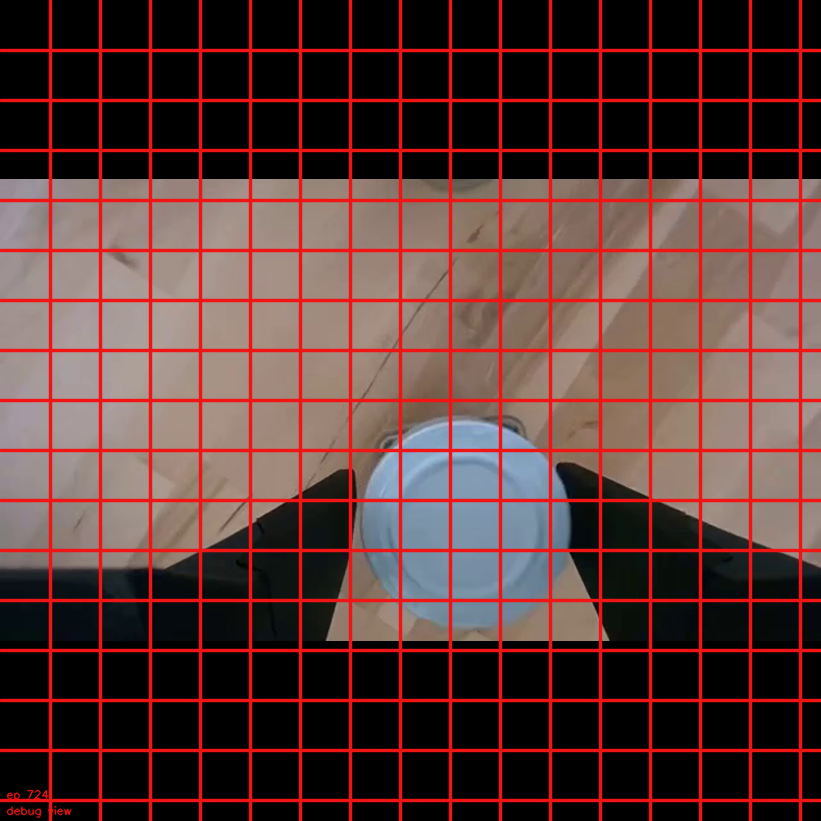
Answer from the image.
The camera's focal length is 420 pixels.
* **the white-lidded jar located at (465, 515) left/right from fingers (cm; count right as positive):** +0.1
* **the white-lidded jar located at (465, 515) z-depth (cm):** 8.9
